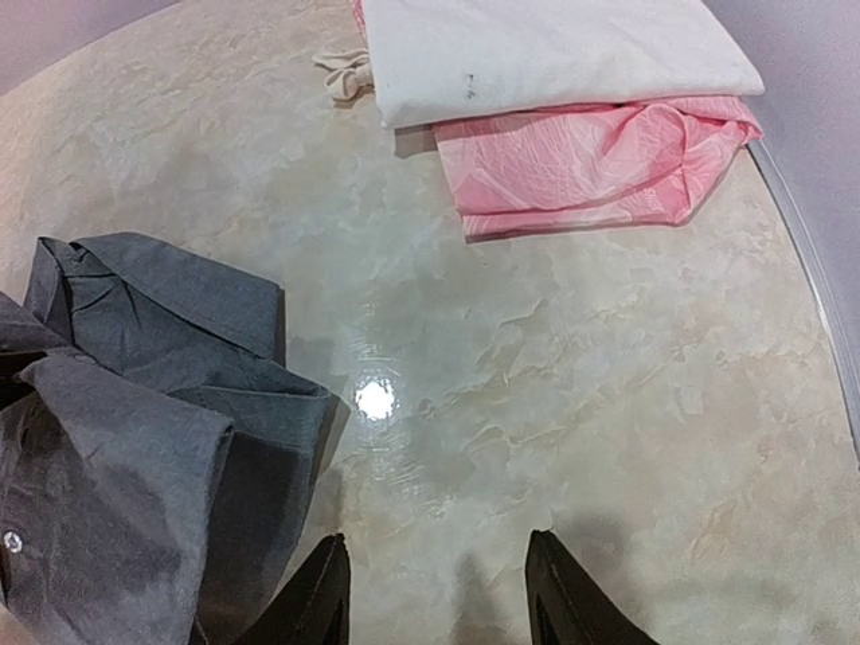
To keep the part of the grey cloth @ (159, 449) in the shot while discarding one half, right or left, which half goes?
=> Right.
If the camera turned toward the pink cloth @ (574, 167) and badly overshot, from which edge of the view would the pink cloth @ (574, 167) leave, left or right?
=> Left.
